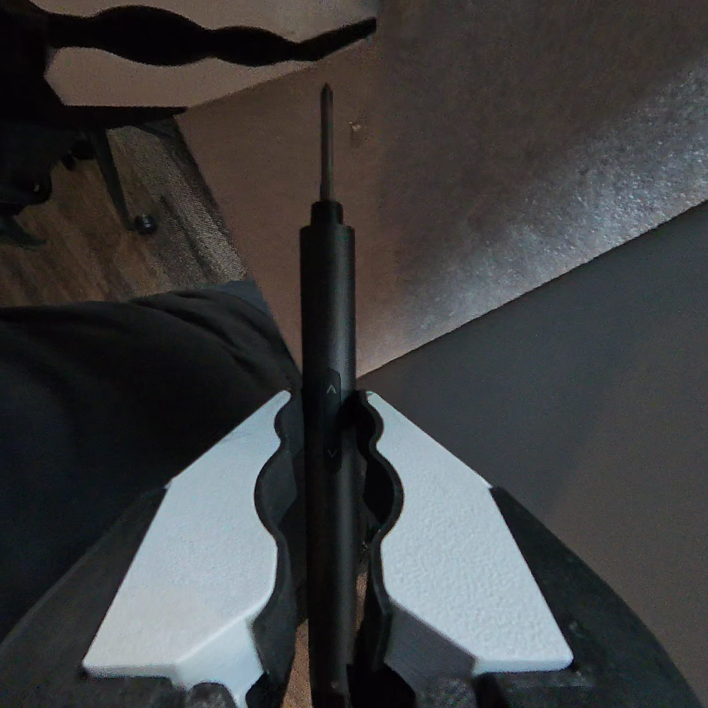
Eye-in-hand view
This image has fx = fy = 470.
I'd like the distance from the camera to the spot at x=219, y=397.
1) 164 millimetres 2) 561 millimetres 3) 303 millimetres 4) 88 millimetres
3) 303 millimetres

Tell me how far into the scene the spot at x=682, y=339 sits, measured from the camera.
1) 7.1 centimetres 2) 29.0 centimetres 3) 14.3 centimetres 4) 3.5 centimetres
3) 14.3 centimetres

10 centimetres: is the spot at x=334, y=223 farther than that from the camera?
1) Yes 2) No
1) Yes

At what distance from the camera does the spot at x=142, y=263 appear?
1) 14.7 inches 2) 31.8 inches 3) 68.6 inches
3) 68.6 inches

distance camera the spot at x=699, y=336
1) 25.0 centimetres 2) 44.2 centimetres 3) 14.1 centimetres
3) 14.1 centimetres

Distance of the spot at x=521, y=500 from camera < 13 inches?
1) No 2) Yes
2) Yes

